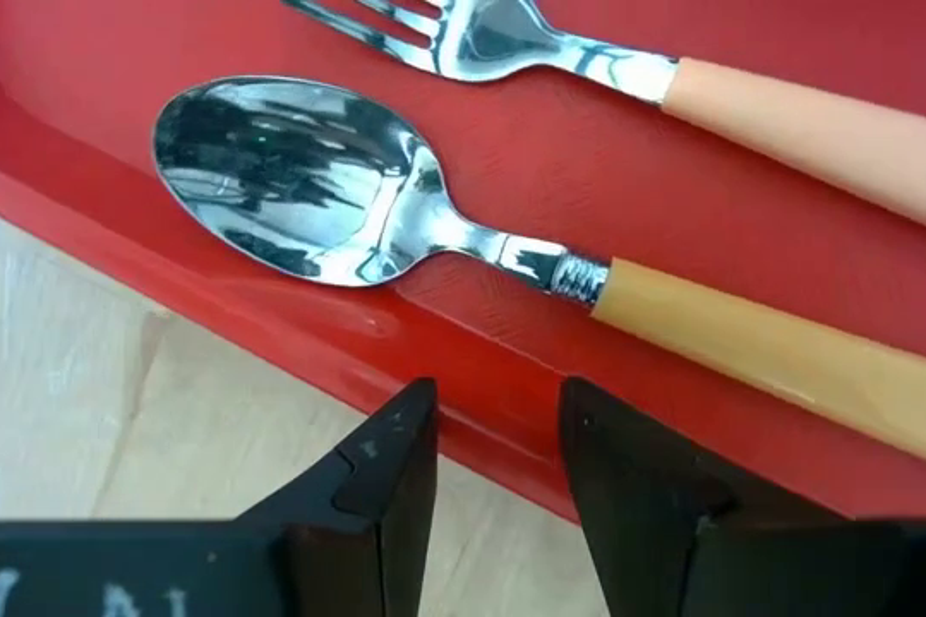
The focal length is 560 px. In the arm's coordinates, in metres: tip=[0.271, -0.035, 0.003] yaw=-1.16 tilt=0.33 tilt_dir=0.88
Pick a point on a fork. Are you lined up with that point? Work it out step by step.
Fork: at (911, 161)
Spot straight below the gripper: (503, 398)
Gap right in the picture: about 0.076 m
Gap up in the picture: about 0.047 m
Picture right, in the arm's axes = (cos(yaw), sin(yaw)) = (cos(-1.16), sin(-1.16)) = (0.399, -0.917)
Picture up, in the arm's axes = (-sin(yaw), cos(yaw)) = (0.917, 0.399)
Move = gap right * picture right + gap up * picture up = 0.076 * (0.399, -0.917) + 0.047 * (0.917, 0.399) = (0.073, -0.051) m
Target = tip + move = (0.271, -0.035) + (0.073, -0.051) = (0.344, -0.086) m
Distance to move = sqrt(0.073^2 + (-0.051)^2) = 0.089 m
Lined up (within 0.02 m)? 0.089 >= 0.02, so no
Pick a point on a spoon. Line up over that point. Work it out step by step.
Spoon: at (294, 163)
Spot straight below the gripper: (503, 398)
Gap right in the picture: about -0.047 m
Gap up in the picture: about 0.052 m
Picture right, in the arm's axes = (cos(yaw), sin(yaw)) = (cos(-1.16), sin(-1.16)) = (0.399, -0.917)
Picture up, in the arm's axes = (-sin(yaw), cos(yaw)) = (0.917, 0.399)
Move = gap right * picture right + gap up * picture up = -0.047 * (0.399, -0.917) + 0.052 * (0.917, 0.399) = (0.029, 0.064) m
Target = tip + move = (0.271, -0.035) + (0.029, 0.064) = (0.300, 0.029) m
Distance to move = sqrt(0.029^2 + 0.064^2) = 0.070 m
Lined up already (within 0.02 m)? 0.070 >= 0.02, so no
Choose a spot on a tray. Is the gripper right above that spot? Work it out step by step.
Tray: at (38, 79)
Spot straight below the gripper: (503, 398)
Gap right in the picture: about -0.125 m
Gap up in the picture: about 0.081 m
Picture right, in the arm's axes = (cos(yaw), sin(yaw)) = (cos(-1.16), sin(-1.16)) = (0.399, -0.917)
Picture up, in the arm's axes = (-sin(yaw), cos(yaw)) = (0.917, 0.399)
Move = gap right * picture right + gap up * picture up = -0.125 * (0.399, -0.917) + 0.081 * (0.917, 0.399) = (0.024, 0.147) m
Target = tip + move = (0.271, -0.035) + (0.024, 0.147) = (0.295, 0.112) m
Distance to move = sqrt(0.024^2 + 0.147^2) = 0.149 m
Lined up (within 0.02 m)? 0.149 >= 0.02, so no
